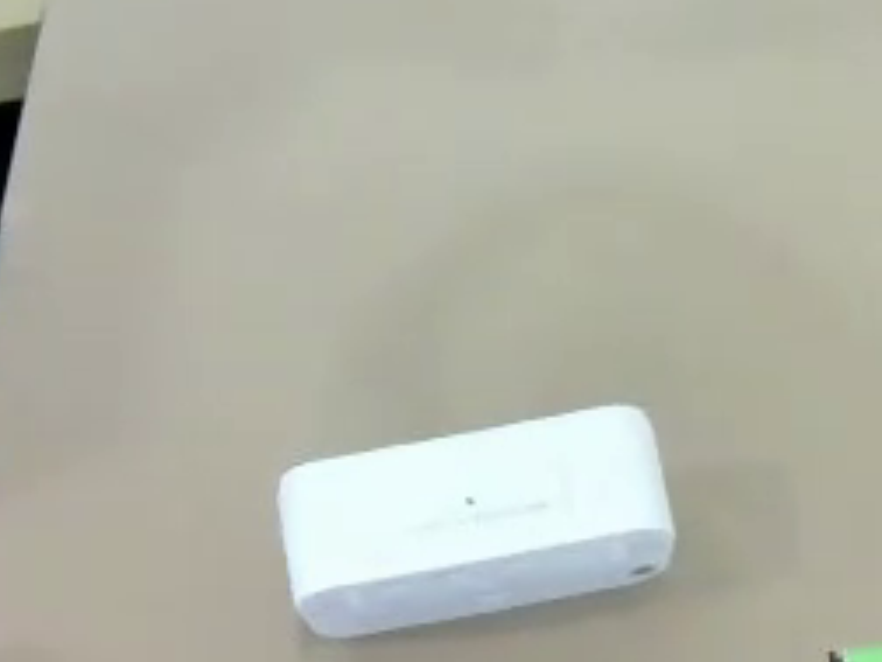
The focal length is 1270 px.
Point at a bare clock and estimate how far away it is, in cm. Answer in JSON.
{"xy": [481, 516], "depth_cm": 42.6}
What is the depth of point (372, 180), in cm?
58.5
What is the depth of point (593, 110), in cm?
59.3
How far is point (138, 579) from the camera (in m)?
0.500
